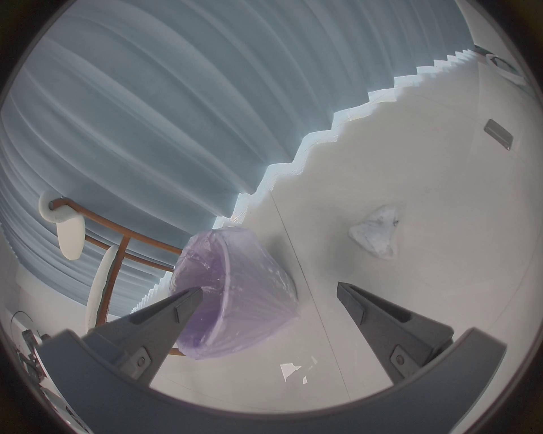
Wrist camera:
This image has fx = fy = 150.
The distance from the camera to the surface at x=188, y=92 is 336 millimetres.
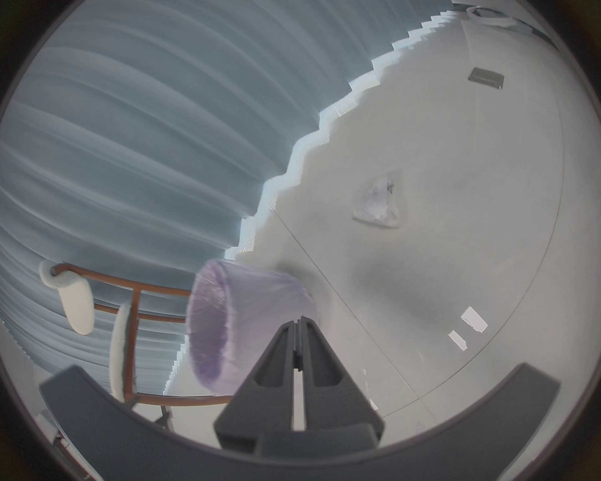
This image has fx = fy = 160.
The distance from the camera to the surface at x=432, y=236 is 247 millimetres.
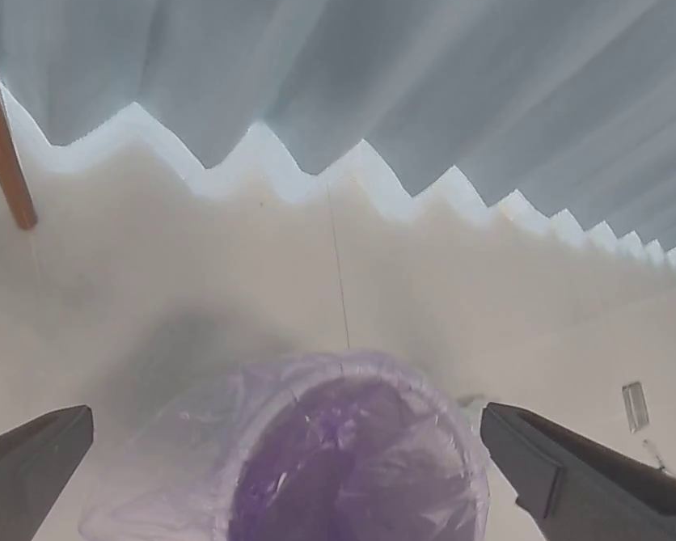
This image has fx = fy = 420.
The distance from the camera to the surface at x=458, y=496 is 335 millimetres.
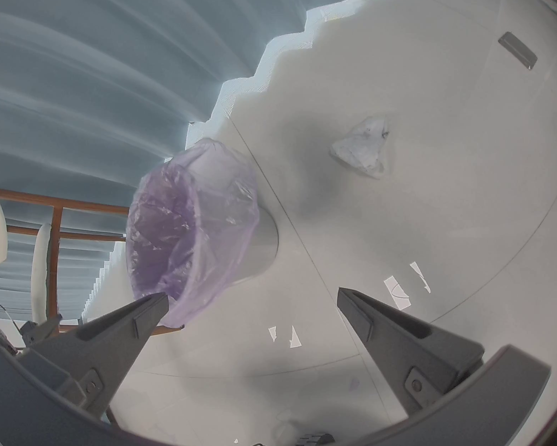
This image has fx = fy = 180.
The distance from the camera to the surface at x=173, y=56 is 317 millimetres.
